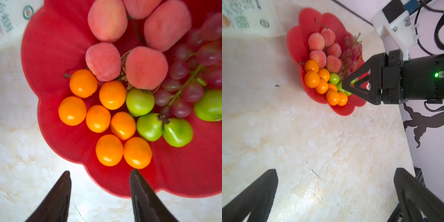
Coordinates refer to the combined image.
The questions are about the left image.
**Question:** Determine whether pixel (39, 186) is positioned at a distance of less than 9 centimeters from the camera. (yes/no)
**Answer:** no

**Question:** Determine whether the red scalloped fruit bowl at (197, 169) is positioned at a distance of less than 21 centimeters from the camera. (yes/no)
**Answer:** yes

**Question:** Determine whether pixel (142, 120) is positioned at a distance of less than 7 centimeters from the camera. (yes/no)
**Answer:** no

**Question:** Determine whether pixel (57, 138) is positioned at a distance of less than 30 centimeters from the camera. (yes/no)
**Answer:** yes

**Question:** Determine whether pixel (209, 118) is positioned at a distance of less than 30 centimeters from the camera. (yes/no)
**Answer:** yes

